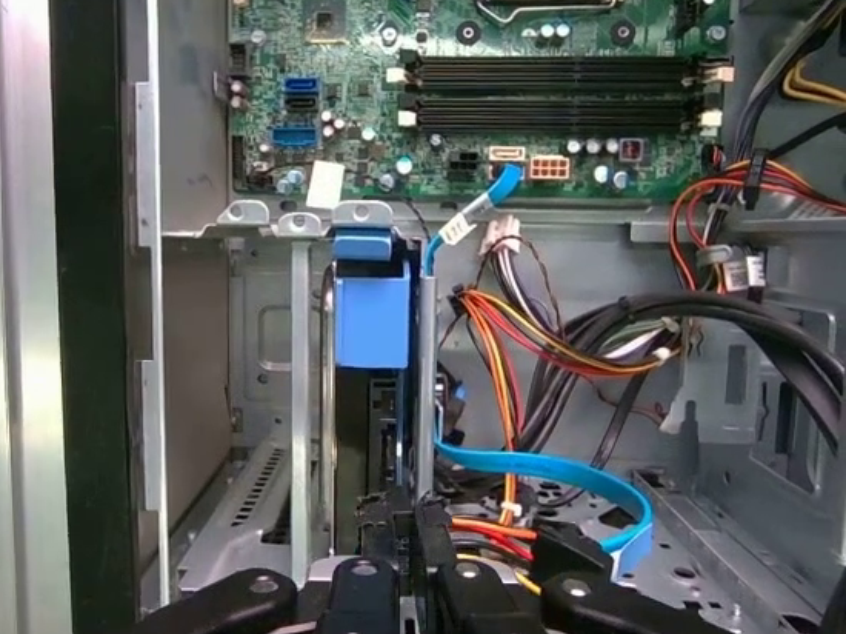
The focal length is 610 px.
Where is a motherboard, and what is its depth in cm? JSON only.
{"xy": [420, 53], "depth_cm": 30.3}
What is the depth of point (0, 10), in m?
0.333
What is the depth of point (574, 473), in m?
0.208
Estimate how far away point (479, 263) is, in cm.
32.0
